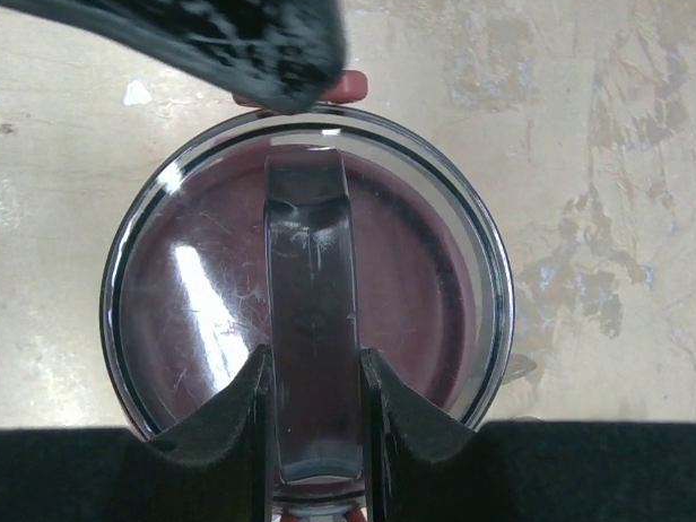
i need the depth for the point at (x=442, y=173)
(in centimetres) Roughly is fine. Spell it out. seventeen centimetres
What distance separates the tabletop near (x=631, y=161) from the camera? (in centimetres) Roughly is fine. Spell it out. forty-three centimetres
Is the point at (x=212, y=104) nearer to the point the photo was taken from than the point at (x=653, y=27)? yep
